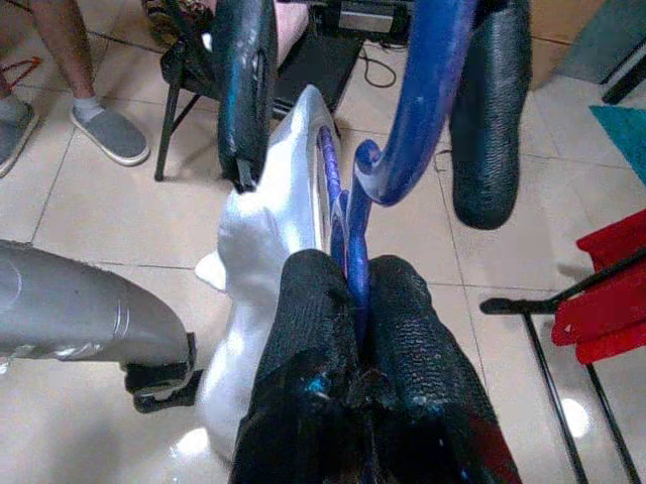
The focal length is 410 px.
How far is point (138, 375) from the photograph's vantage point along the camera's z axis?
0.498 meters

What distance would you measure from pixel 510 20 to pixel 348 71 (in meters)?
0.935

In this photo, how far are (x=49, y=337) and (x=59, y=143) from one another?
0.953 meters

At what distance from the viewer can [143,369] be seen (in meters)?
0.501

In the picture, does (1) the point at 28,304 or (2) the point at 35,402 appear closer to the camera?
(1) the point at 28,304

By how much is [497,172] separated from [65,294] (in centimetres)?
36.5

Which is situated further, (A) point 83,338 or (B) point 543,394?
(B) point 543,394

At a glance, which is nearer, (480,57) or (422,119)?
(422,119)

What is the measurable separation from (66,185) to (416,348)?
3.850 ft

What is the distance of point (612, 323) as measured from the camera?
777 mm

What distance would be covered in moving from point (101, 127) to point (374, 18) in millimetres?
1135

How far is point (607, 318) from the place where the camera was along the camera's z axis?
790mm

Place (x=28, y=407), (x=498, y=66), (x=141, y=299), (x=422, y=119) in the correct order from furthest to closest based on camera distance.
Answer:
(x=28, y=407)
(x=141, y=299)
(x=498, y=66)
(x=422, y=119)

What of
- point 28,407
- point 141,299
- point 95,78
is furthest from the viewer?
point 95,78

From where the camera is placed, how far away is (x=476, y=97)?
0.318ft

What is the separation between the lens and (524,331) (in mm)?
1040

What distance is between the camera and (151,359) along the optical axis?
0.485m

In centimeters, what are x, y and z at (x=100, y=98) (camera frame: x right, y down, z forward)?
(-65.5, -41.8, 119.9)

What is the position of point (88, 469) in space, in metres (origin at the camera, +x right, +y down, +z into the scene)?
(-0.421, 0.416, 0.734)

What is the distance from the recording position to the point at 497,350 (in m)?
1.003

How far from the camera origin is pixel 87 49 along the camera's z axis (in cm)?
98.1

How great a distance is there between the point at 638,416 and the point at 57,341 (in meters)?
1.227

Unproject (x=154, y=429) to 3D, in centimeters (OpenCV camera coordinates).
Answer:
(-32.3, 36.8, 78.5)
